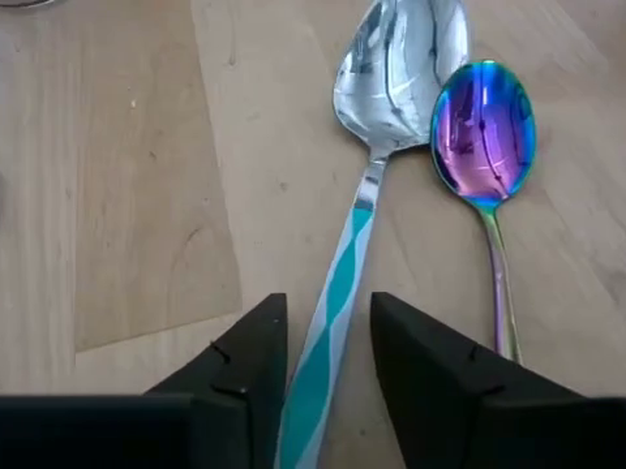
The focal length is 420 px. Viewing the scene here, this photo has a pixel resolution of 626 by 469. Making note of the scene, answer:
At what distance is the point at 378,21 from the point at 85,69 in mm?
114

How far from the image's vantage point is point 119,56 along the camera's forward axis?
164 millimetres

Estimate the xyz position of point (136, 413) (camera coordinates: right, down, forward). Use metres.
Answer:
(-0.015, 0.015, 0.034)

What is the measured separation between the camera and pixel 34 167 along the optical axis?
0.459 ft

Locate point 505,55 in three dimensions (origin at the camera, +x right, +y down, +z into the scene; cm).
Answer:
(7.3, -6.9, 16.6)

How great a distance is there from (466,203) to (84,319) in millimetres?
123

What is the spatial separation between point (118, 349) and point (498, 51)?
171 millimetres

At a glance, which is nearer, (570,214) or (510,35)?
(570,214)

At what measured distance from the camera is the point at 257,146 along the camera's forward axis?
0.14m

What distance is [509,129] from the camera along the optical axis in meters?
0.14

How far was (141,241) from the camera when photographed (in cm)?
12.7

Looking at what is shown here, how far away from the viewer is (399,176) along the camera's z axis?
0.457ft

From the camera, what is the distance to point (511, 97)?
0.14m

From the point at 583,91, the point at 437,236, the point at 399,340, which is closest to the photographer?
the point at 399,340

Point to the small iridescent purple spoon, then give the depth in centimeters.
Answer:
(484, 137), 13.7 centimeters

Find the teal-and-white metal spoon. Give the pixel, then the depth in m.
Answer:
[381,155], 0.133 m

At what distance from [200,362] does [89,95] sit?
13.3cm

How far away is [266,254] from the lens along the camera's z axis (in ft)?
0.41

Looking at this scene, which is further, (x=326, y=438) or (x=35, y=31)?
(x=35, y=31)
